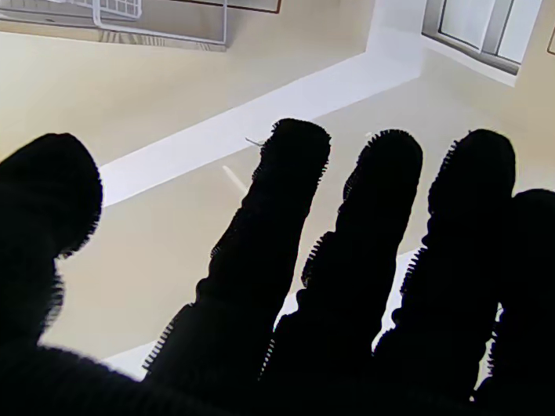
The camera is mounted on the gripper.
Need depth of the spot at pixel (x=226, y=87) from the camera.
Answer: 0.520 metres
Give me the difference in range between the spot at pixel (x=194, y=233) and the spot at pixel (x=333, y=13), the first being farther.
Answer: 0.079 metres
Depth estimate for the spot at pixel (x=270, y=44), please.
Answer: 0.501 metres
how far is the spot at pixel (x=226, y=87) from the spot at pixel (x=194, y=233) in real life
Answer: 0.191 metres
Please tell me the depth of the spot at pixel (x=542, y=122) as seen from the camera.
Answer: 0.483 metres
